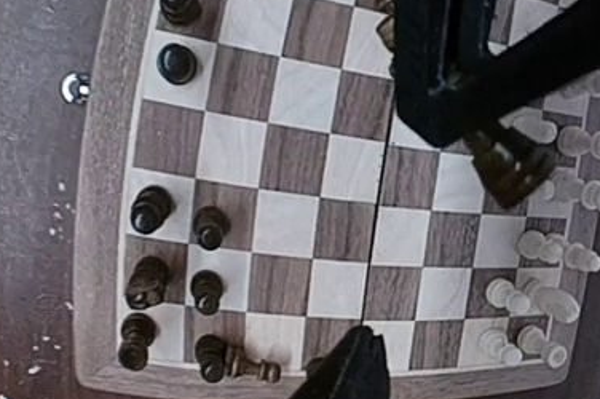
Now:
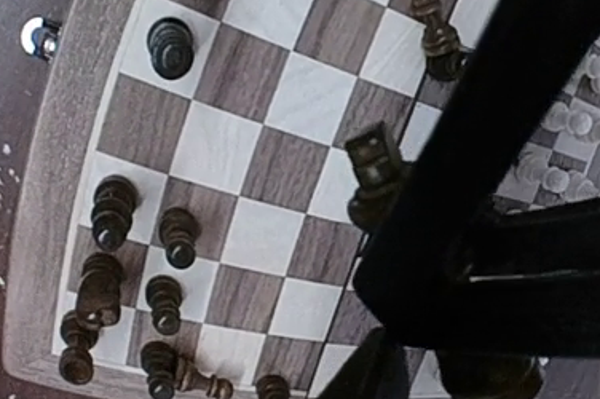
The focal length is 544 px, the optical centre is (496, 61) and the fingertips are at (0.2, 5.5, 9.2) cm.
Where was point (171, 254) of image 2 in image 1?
[202, 238]
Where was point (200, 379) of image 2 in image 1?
[249, 364]
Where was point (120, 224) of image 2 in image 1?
[160, 227]
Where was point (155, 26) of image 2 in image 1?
[163, 52]
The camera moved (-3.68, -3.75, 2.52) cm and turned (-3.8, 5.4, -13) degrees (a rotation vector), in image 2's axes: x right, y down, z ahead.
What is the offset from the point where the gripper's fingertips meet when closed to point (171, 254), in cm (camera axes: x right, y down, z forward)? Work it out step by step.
In image 1: (202, 238)
Lens distortion: too large to triangulate
Depth by eye ≈ 15.4 cm
Right of the camera ≈ -11.1 cm
Down from the camera ≈ 6.6 cm
Offset = (right, down, depth) − fingertips = (-11.1, 6.6, 15.4) − (0.2, 5.5, 9.2) = (-11.3, 1.1, 6.2) cm
Between the fingers? no
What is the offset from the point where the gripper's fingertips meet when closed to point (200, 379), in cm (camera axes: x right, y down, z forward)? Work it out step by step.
In image 1: (249, 364)
Lens distortion: too large to triangulate
Depth by eye ≈ 17.6 cm
Right of the camera ≈ -12.4 cm
Down from the camera ≈ 13.2 cm
Offset = (right, down, depth) − fingertips = (-12.4, 13.2, 17.6) − (0.2, 5.5, 9.2) = (-12.6, 7.7, 8.4) cm
Between the fingers? no
